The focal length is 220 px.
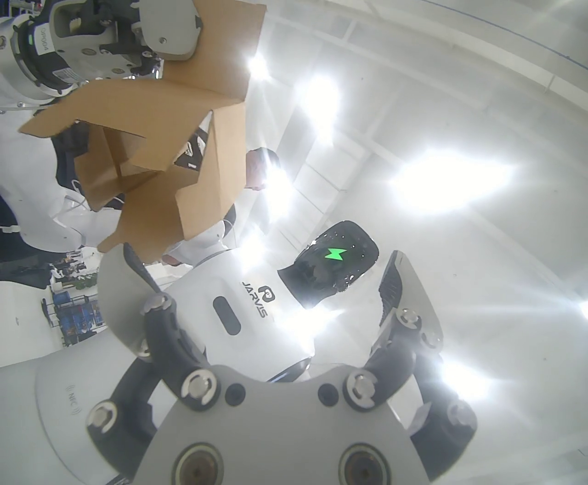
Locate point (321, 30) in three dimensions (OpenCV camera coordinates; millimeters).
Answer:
(715, -4260, 4181)

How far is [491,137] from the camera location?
2997 mm

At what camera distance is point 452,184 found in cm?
348.0

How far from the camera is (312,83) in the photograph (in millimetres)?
4577

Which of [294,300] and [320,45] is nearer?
[294,300]

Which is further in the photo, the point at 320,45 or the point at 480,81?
the point at 320,45

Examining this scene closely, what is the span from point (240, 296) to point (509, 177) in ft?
14.119

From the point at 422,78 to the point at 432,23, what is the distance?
739 mm

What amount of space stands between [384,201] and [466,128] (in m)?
1.679

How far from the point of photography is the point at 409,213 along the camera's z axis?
4.027 metres

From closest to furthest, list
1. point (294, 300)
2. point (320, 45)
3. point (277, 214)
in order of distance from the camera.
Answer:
1. point (294, 300)
2. point (320, 45)
3. point (277, 214)

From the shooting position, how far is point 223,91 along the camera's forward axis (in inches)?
7.70

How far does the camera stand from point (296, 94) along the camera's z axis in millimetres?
4859

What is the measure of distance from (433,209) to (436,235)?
1.466ft

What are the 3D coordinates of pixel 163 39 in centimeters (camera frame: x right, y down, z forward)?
(-10.2, -16.9, 17.0)

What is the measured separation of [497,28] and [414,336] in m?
4.507

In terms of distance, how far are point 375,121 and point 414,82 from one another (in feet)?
2.648

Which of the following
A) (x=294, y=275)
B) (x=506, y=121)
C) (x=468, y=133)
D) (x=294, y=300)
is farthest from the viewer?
(x=468, y=133)

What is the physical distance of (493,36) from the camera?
8.042 feet

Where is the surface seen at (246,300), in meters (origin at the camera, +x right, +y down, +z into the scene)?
(-0.066, 0.100, 0.376)

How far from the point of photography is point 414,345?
0.245ft

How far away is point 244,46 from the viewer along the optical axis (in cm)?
18.5

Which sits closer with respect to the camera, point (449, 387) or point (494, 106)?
point (449, 387)
